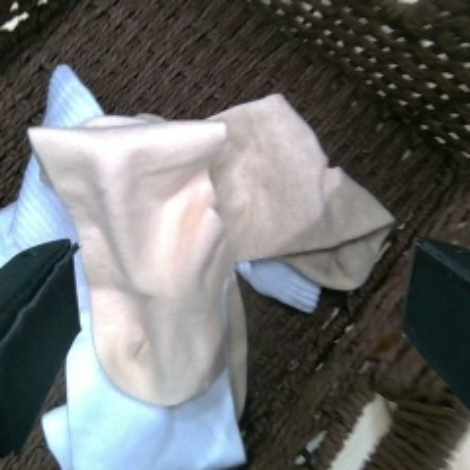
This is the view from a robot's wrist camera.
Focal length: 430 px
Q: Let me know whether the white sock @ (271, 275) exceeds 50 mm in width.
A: nope
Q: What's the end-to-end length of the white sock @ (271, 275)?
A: 45 mm
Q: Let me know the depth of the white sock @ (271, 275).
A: 225 mm
